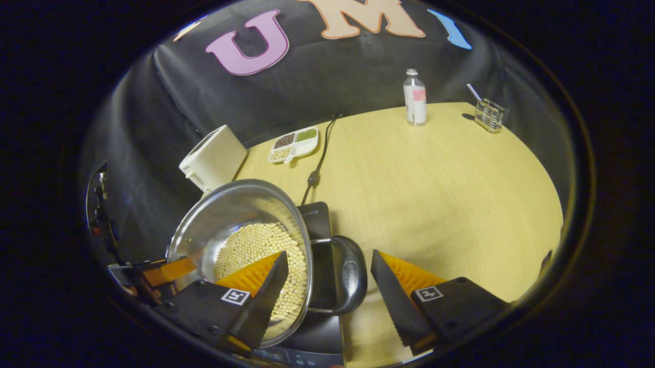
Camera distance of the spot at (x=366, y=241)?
approx. 209mm
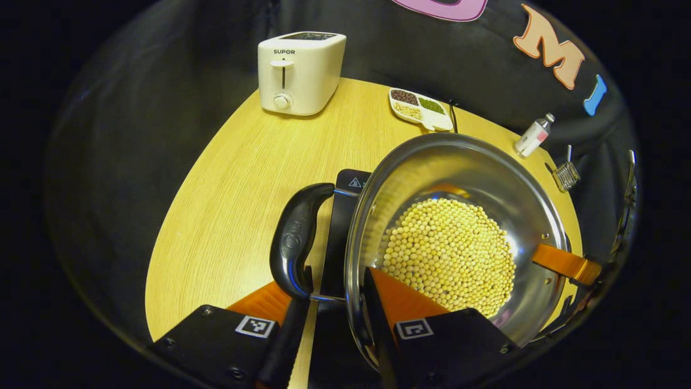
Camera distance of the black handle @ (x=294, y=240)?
approx. 107mm
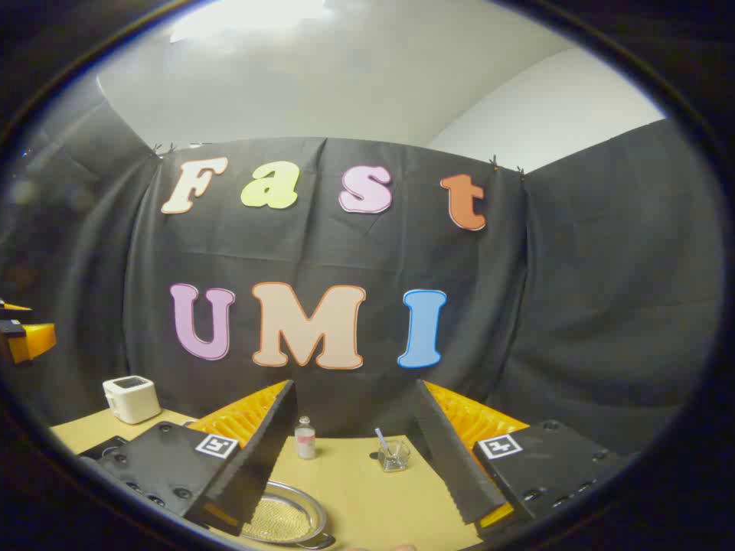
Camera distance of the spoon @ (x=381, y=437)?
approx. 523mm
